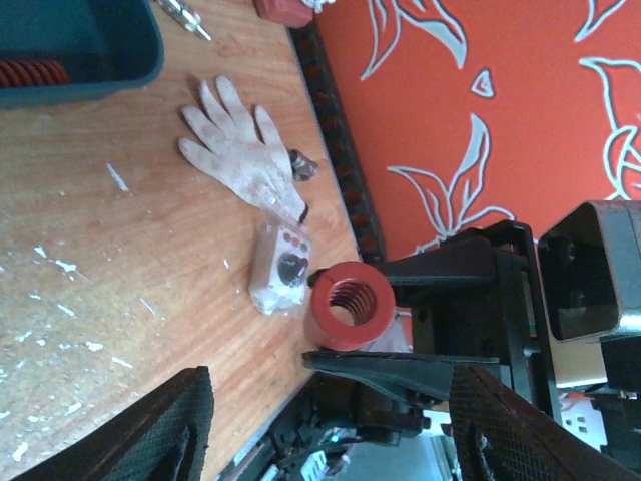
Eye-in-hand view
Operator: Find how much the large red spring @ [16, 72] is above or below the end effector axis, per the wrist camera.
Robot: Up 64 millimetres.
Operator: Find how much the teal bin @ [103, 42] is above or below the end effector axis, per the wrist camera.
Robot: Up 86 millimetres.
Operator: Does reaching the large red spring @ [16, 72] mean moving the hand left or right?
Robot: Left.
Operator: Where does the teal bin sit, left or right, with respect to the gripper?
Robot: Left.
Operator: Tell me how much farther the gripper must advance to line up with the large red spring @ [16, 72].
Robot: About 216 millimetres.
